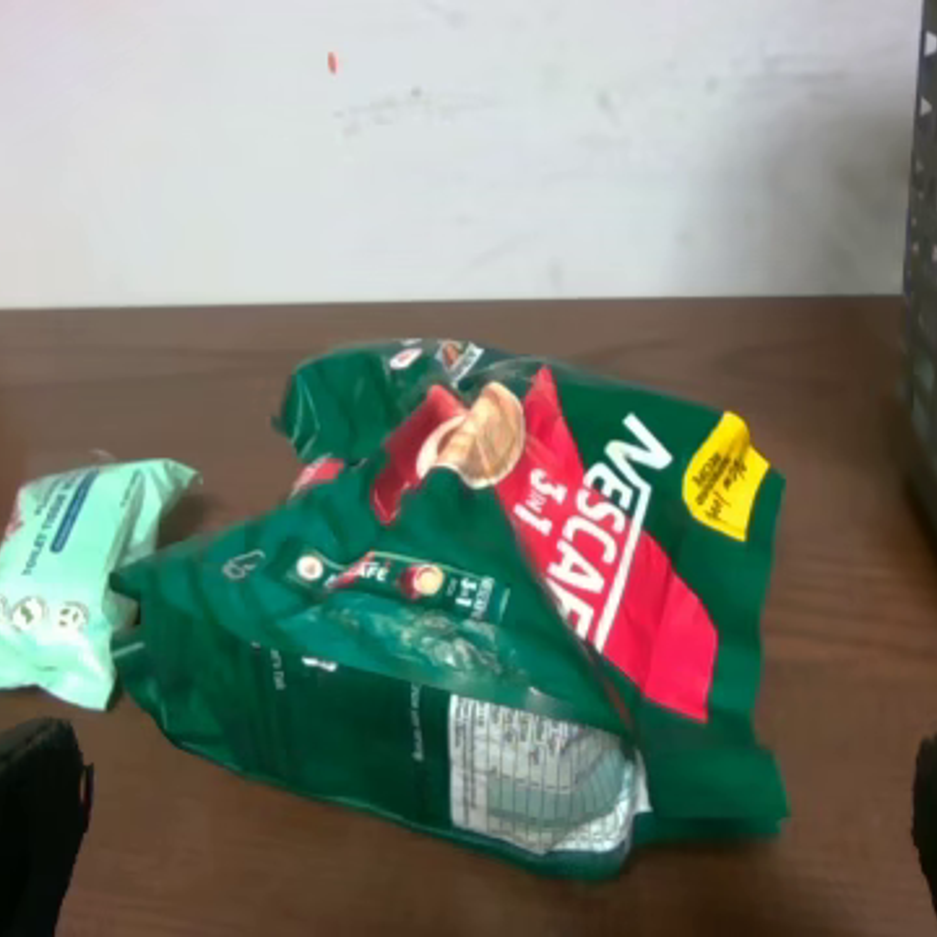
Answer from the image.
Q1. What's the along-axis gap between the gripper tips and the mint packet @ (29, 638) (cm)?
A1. 19.2 centimeters

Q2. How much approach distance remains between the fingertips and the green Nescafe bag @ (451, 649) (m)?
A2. 0.117 meters

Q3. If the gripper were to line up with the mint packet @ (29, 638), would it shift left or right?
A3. left

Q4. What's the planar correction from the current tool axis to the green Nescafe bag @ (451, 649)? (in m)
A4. left by 0.013 meters, down by 0.075 meters

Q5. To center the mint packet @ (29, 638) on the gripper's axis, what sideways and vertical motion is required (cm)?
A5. left by 18.2 centimeters, down by 13.0 centimeters

